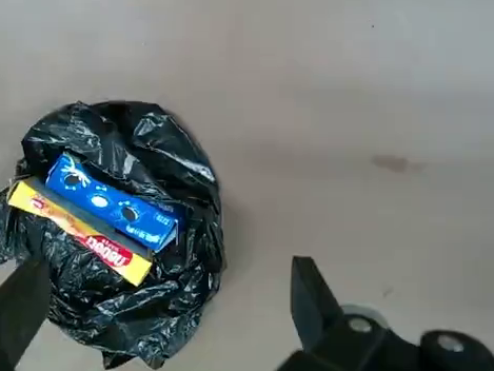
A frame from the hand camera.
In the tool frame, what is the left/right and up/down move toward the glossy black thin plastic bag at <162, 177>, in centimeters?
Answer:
left 3.9, then down 5.6
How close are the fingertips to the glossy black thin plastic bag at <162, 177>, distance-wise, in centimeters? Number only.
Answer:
36.8
